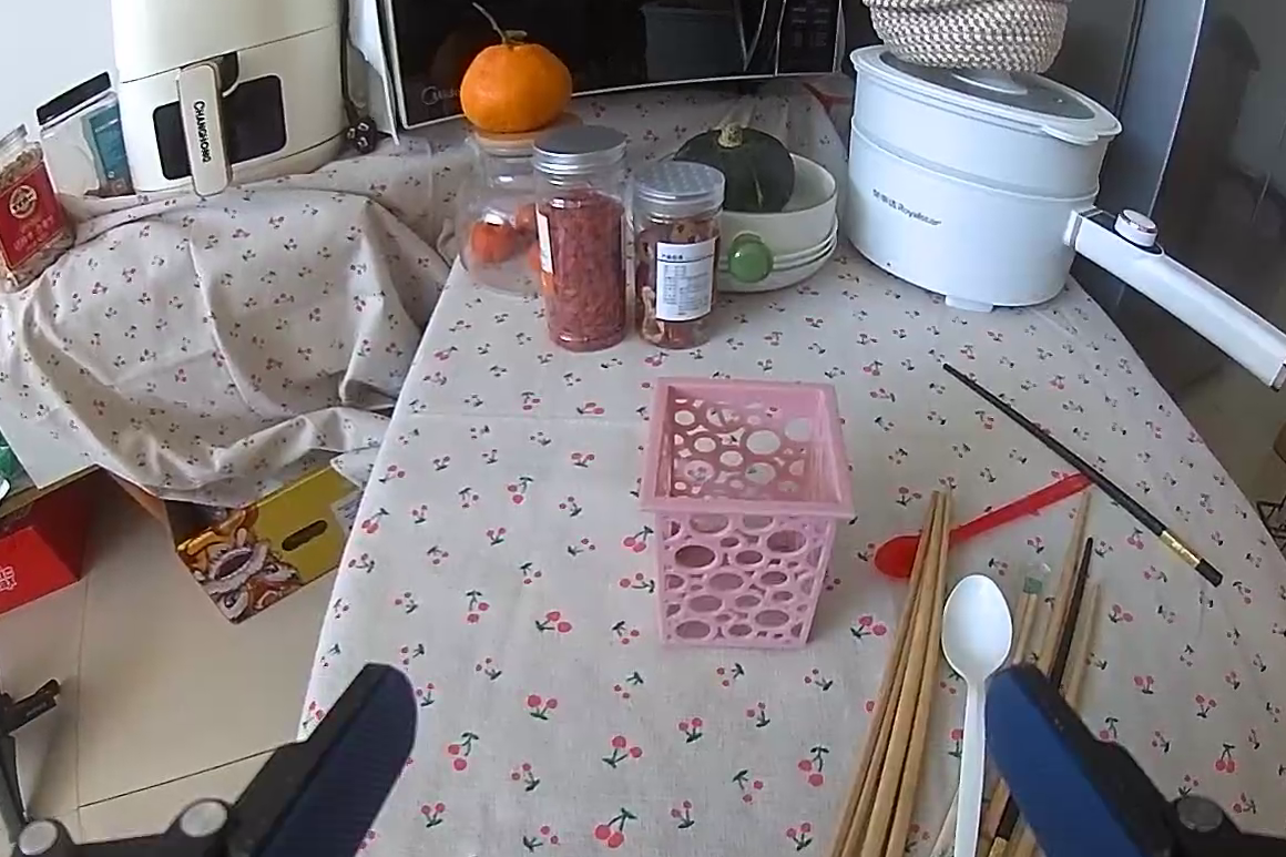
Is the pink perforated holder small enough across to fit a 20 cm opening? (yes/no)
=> Yes
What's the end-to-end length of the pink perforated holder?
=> 11.8 cm
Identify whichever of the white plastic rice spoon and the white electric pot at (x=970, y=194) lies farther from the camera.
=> The white electric pot
